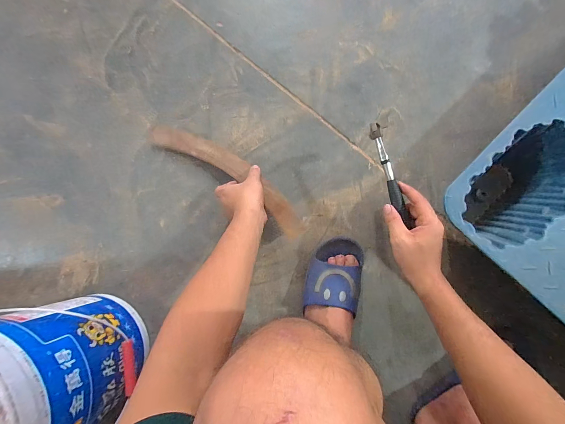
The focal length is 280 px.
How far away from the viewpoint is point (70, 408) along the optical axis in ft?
1.398

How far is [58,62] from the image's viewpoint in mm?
744

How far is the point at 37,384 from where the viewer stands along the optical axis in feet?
1.271

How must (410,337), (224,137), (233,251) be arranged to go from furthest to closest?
(224,137) > (410,337) > (233,251)

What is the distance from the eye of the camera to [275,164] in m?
0.648

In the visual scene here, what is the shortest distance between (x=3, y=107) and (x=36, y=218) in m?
0.328

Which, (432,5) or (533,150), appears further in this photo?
(432,5)

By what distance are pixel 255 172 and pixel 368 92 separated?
331mm

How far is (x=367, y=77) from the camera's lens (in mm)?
644

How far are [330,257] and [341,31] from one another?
0.523 metres

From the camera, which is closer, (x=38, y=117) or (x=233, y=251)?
(x=233, y=251)

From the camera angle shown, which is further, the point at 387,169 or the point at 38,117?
the point at 38,117

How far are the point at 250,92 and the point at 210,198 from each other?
0.898ft

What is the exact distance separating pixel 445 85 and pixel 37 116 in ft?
3.354

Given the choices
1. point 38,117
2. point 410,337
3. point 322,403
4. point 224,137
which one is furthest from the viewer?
point 38,117

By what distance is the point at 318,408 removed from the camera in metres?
0.140

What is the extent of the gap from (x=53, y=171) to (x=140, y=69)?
347 mm

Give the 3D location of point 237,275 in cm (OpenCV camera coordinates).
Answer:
(-6.5, 9.0, 39.6)

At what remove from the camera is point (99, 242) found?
0.691 m

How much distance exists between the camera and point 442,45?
0.627 m

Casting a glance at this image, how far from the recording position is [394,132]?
24.64 inches

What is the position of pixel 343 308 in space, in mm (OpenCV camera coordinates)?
(119, 186, 537)

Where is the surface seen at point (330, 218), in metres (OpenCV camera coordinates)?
(0.109, 0.014, 0.630)
